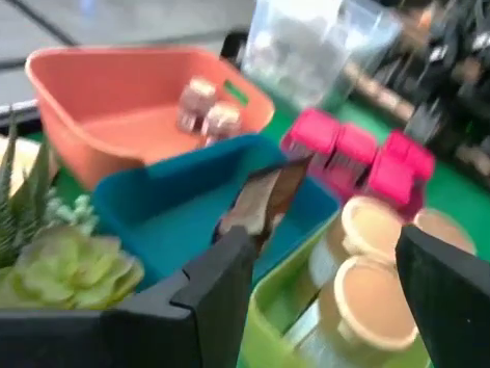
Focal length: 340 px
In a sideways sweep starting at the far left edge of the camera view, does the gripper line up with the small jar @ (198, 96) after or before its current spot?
Before.
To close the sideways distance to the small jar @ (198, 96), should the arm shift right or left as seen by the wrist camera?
Left.
